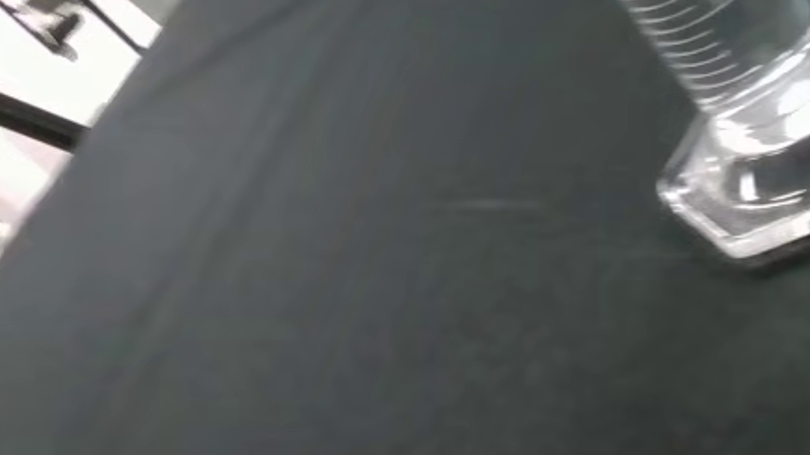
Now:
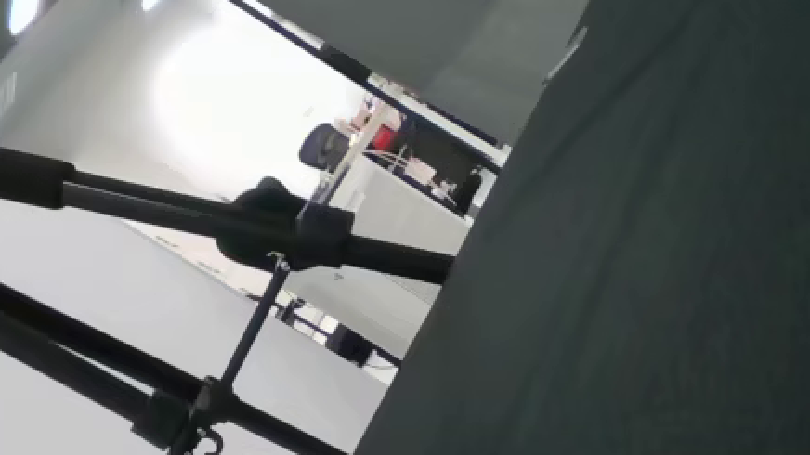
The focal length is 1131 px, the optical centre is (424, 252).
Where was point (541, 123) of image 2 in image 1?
[191, 16]
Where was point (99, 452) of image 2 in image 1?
out of view
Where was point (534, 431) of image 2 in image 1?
[180, 317]
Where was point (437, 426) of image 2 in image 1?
[70, 294]
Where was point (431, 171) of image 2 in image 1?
out of view
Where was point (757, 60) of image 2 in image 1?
[406, 40]
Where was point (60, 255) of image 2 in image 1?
out of view
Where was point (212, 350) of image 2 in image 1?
out of view
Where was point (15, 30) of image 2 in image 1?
out of view
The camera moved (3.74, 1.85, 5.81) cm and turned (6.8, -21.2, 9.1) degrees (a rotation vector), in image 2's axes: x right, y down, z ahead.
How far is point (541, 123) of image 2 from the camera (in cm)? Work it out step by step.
Same point in image 1: (191, 16)
Lens distortion: small
Without the rotation = (191, 16) rotated by (-6.8, 21.2, -9.1) degrees = (591, 162)
Disparity in x = 591 - 541 = 50 px
Pixels from centre = 591 - 424 = 167 px
Depth = (focal length * move right - pixels from centre * move ahead) / disparity = (1131 * 3.74 - 167 * 5.81) / 50 = (4229.94 - 970.27) / 50 = 3259.67 / 50 = 65.2 cm
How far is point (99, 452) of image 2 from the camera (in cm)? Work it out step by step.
Same point in image 1: out of view, so can't triangulate
Estimated depth ≈ 196.8 cm
